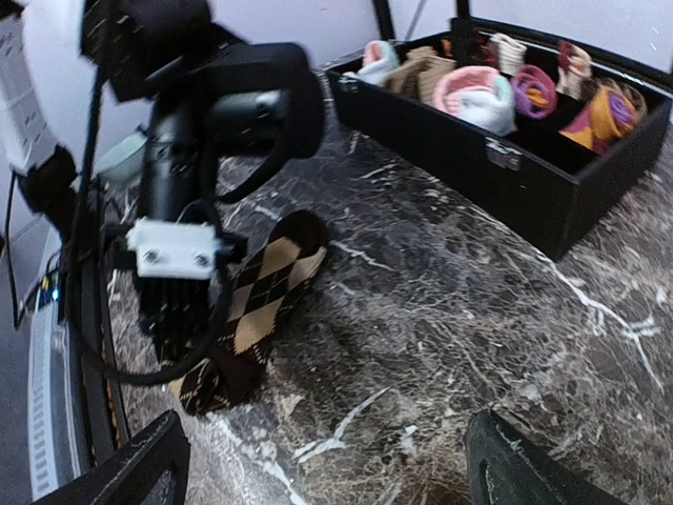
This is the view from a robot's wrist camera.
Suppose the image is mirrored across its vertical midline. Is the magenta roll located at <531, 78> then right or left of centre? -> Left
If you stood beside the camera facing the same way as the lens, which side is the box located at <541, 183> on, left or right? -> Right
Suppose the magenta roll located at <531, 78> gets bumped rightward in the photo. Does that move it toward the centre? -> No
